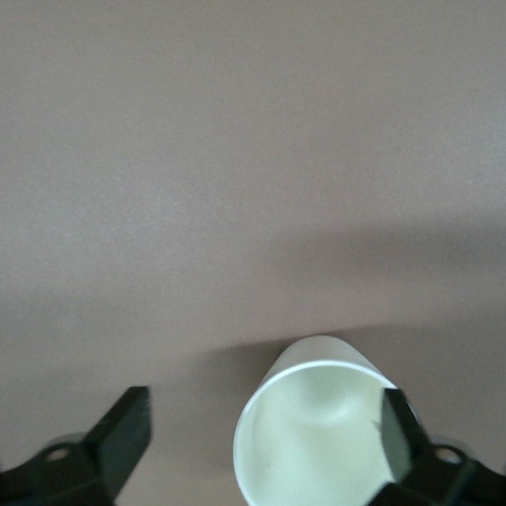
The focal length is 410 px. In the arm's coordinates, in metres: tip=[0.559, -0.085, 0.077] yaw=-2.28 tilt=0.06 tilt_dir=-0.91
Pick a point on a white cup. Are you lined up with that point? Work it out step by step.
White cup: pixel (307, 438)
Going straight down, the gripper lands at: (272, 357)
Gap right in the picture: about 0.018 m
Gap up in the picture: about -0.040 m
Picture right, in the arm's axes = (cos(yaw), sin(yaw)) = (cos(-2.28), sin(-2.28)) = (-0.651, -0.759)
Picture up, in the arm's axes = (-sin(yaw), cos(yaw)) = (0.759, -0.651)
Move = gap right * picture right + gap up * picture up = 0.018 * (-0.651, -0.759) + (-0.040) * (0.759, -0.651) = (-0.042, 0.012) m
Target = tip + move = (0.559, -0.085) + (-0.042, 0.012) = (0.517, -0.073) m
Length of the move = sqrt((-0.042)^2 + 0.012^2) = 0.044 m
Lined up (within 0.02 m)? 0.044 >= 0.02, so no
